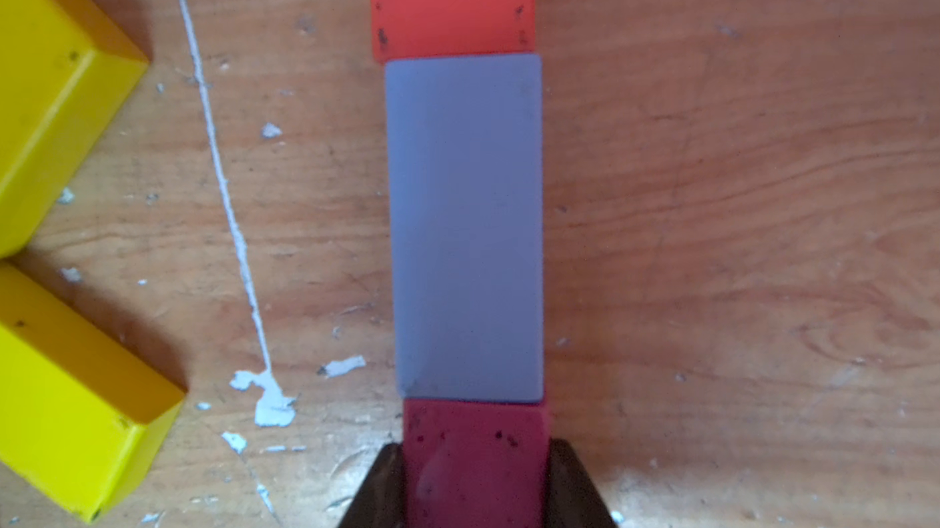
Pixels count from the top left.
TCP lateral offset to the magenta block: Left 1 mm.
